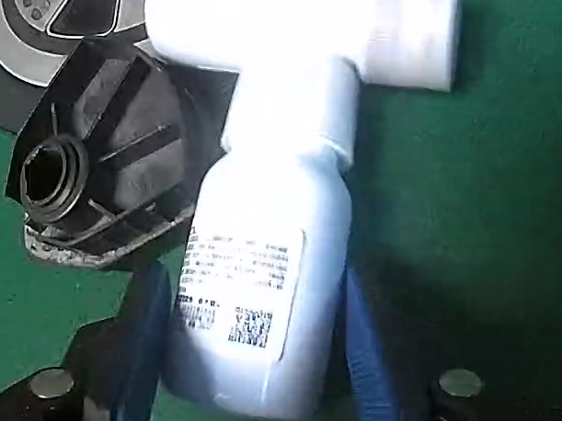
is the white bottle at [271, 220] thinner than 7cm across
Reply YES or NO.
YES
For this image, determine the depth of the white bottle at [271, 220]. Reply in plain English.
Seen from the camera, the white bottle at [271, 220] lies at a depth of 10.7cm.
